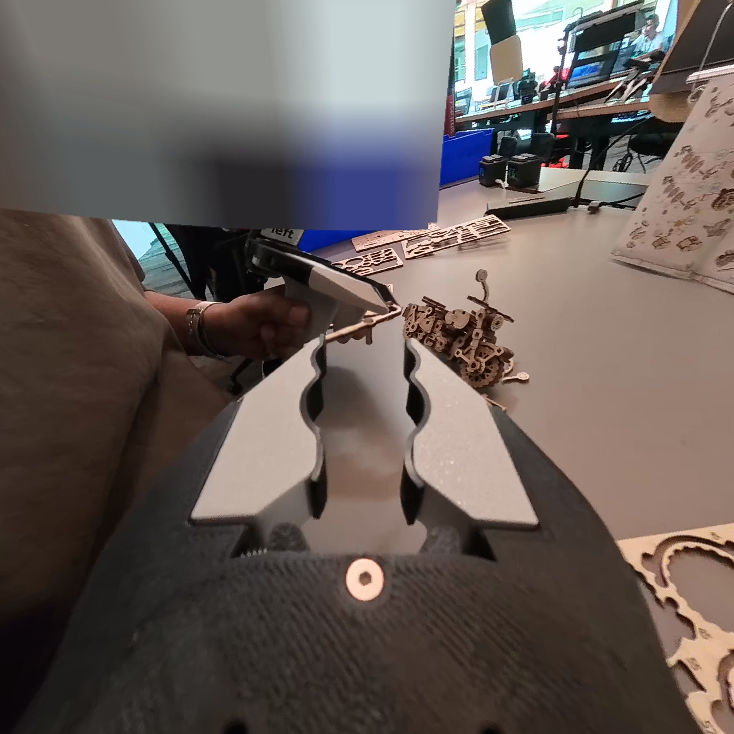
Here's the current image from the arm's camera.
pixel column 574, row 527 → pixel column 372, row 353 length (cm): 27.0
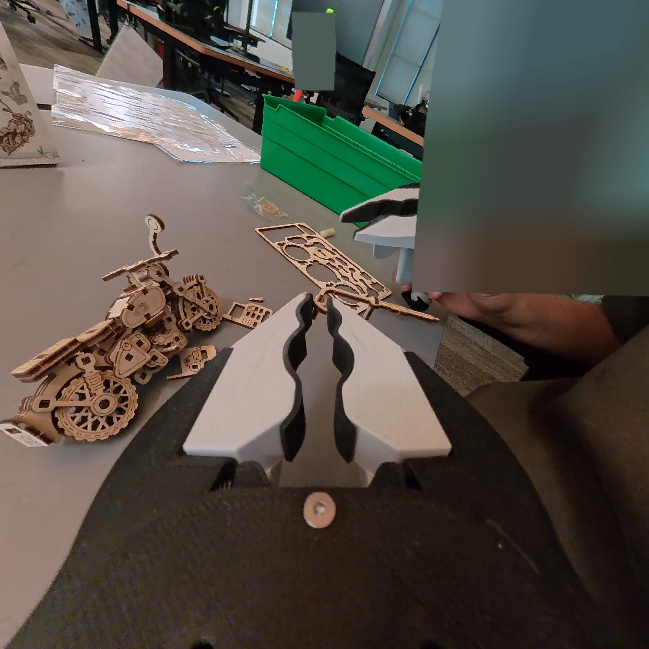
pixel column 634, row 555 → pixel column 265, row 196 length (cm): 47.8
